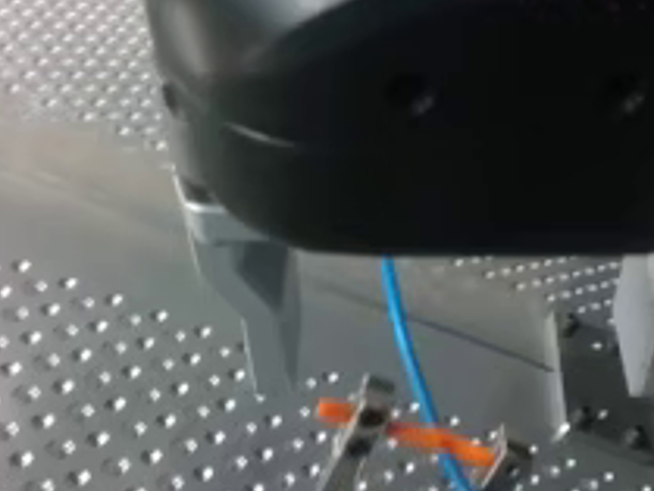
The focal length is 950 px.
Query: How far is the surface at (211, 342) from me, looking through this camera? Measure in centimetres. Return JSON.
Result: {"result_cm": 41.5}
Query: How far is the surface at (489, 326) from the surface at (211, 342)? Measure in centimetres. Return JSON.
Result: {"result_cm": 16.3}
Query: How long would a straight line from the surface at (158, 217) to the surface at (198, 436) be? Measure in centimetres. Return JSON.
Result: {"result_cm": 14.5}
Query: Of the two, the surface at (555, 264) and the surface at (158, 217), which is closest to the camera? Return JSON.
Result: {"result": "surface at (158, 217)"}
Query: The surface at (10, 51) or the surface at (198, 436), farther from camera? Return JSON.
Result: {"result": "surface at (10, 51)"}
Query: Calculate the distance from the surface at (10, 51) to the surface at (217, 430). Measure in centimetres. Return JSON.
Result: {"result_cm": 29.3}
Query: I need to know which is nearer the camera, the surface at (489, 326) or the surface at (217, 430). Return JSON.
Result: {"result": "surface at (217, 430)"}
